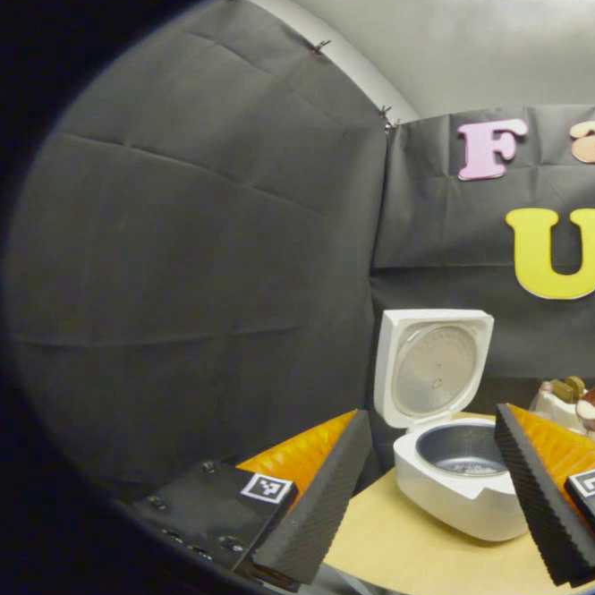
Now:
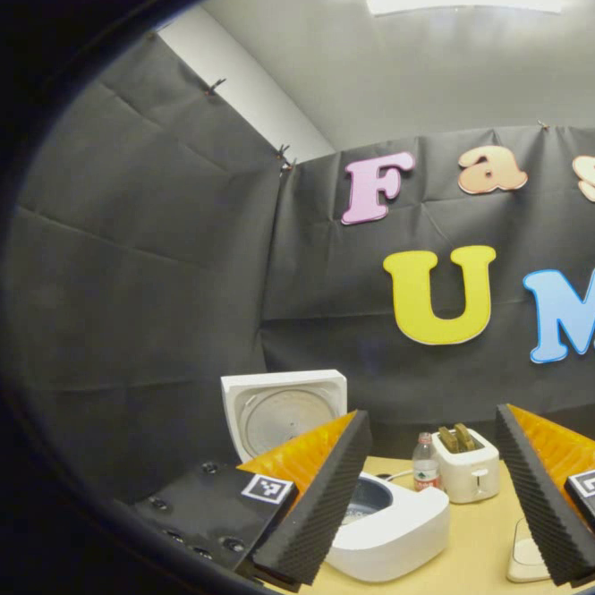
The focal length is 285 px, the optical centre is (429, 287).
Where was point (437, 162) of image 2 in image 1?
[548, 131]
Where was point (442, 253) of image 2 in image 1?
[562, 213]
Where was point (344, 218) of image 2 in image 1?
[461, 174]
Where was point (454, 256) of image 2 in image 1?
[573, 216]
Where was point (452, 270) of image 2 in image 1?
[571, 229]
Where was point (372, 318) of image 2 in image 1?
[491, 269]
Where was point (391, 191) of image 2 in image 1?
[507, 153]
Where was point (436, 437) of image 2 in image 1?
[551, 388]
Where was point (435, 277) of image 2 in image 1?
[555, 234]
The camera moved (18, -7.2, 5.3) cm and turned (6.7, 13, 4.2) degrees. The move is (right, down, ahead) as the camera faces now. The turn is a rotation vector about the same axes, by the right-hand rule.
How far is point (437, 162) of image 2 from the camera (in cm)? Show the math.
Match in image 1: (548, 131)
Lens distortion: too large to triangulate
Depth ≈ 103.9 cm
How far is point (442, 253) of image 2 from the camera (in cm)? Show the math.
Match in image 1: (562, 213)
Lens distortion: too large to triangulate
Depth ≈ 91.5 cm
